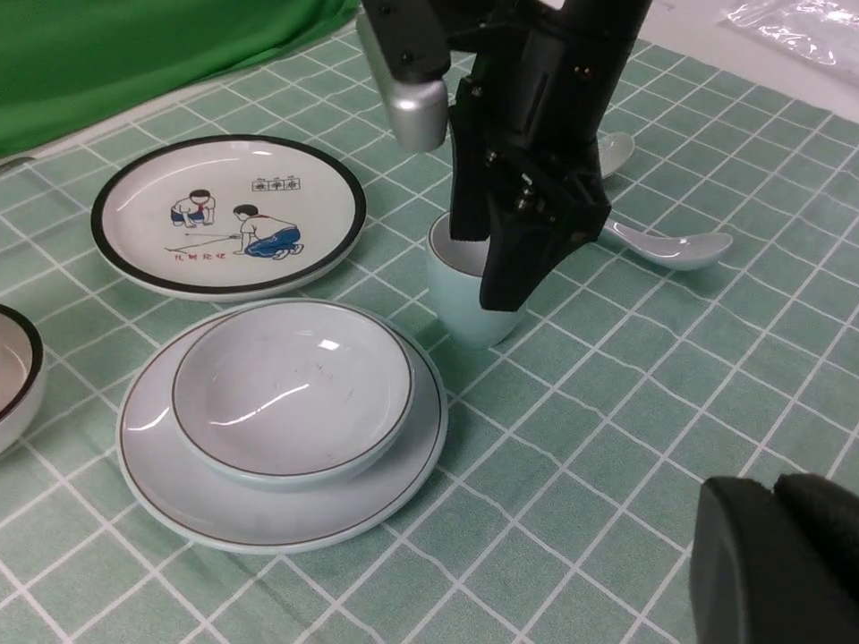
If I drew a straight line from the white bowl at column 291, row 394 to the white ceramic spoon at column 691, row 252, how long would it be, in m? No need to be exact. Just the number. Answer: 0.31
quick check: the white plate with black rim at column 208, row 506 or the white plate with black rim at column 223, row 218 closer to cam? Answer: white plate with black rim at column 208, row 506
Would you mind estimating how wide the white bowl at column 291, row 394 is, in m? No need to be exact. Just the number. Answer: 0.13
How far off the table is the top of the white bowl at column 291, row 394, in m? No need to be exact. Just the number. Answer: 0.05
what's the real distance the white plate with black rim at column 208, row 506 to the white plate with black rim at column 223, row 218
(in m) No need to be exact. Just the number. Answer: 0.25
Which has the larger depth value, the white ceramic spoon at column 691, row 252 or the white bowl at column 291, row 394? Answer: white ceramic spoon
